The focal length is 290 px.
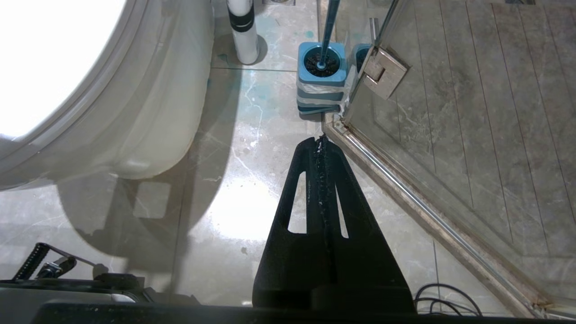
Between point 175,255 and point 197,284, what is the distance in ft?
0.264

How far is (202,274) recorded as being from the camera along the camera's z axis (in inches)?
24.52

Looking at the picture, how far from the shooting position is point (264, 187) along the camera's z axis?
0.679 metres

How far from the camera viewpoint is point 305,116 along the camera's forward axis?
28.67 inches

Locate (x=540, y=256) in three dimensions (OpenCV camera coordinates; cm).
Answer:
(42.4, 16.1, 48.9)

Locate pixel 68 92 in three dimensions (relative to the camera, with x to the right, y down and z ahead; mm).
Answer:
(-175, -55, 227)

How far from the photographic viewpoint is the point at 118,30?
0.240 m

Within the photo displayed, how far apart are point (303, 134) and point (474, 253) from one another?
0.446 metres

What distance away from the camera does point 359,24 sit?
19.94 inches

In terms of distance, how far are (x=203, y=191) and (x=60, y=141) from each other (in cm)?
43.8

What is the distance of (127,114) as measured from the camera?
307 mm

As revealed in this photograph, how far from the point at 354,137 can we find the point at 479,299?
0.424 meters

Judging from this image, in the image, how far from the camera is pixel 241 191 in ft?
2.220

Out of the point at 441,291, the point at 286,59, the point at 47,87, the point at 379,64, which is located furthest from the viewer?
the point at 286,59

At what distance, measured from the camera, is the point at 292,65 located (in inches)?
30.83

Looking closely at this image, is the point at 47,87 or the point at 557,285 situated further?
the point at 557,285

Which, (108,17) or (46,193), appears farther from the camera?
(46,193)

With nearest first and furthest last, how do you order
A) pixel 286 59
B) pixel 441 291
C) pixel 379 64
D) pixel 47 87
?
pixel 47 87
pixel 379 64
pixel 441 291
pixel 286 59

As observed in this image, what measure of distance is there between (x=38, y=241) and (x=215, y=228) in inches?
15.62

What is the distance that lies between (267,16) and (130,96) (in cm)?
65.9

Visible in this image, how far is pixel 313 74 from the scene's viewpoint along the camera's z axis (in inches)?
22.63

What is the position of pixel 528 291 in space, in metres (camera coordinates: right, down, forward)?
(0.462, 0.251, 0.559)

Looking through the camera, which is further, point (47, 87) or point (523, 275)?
point (523, 275)
